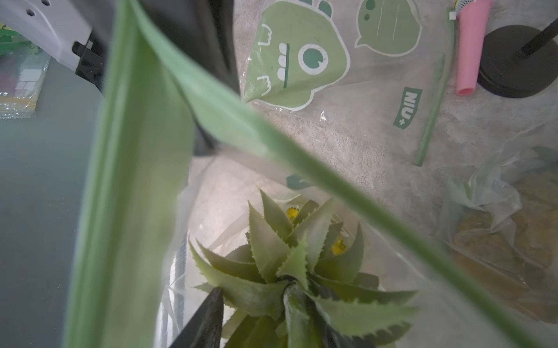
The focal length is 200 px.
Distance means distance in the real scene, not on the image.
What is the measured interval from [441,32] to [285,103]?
11.52 inches

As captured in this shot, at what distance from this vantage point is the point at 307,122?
0.351 metres

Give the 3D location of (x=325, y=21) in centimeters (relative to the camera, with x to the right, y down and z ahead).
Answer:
(8.3, -22.7, 29.1)

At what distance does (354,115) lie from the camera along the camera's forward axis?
34.1 centimetres

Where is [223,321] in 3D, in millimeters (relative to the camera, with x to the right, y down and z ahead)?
(-21, 58, 89)

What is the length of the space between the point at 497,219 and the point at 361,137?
0.189m

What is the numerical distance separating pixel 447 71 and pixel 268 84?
30.8 cm

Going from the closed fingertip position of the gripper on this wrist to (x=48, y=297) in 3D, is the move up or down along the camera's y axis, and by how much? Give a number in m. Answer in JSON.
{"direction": "down", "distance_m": 0.135}

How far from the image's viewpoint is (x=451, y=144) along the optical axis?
1.021 ft

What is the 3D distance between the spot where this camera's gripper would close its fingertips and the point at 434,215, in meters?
0.315

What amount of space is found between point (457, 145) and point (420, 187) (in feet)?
0.293

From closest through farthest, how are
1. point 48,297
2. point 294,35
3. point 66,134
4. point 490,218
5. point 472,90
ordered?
point 490,218 < point 294,35 < point 472,90 < point 48,297 < point 66,134

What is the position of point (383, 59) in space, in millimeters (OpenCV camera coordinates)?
(174, -179, 299)

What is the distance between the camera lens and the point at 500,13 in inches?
13.71

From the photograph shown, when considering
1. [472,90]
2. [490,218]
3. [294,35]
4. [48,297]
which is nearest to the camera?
[490,218]

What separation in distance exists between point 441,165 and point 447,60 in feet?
0.569

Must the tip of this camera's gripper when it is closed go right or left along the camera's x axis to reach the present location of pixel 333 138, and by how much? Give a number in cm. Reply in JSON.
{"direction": "right", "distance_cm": 10.9}

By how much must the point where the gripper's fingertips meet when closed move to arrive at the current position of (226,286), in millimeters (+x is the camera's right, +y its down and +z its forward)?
(-20, -9, -10)

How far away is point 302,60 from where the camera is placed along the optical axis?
285 millimetres

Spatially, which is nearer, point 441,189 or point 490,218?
point 490,218

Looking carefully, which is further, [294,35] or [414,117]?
[414,117]

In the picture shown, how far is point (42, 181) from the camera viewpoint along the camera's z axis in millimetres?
400

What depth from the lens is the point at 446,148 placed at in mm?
311

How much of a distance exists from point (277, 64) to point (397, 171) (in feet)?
0.795

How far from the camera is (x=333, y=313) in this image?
7.4 centimetres

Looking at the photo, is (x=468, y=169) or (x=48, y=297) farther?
(x=48, y=297)

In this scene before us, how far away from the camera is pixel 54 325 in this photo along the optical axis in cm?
33.4
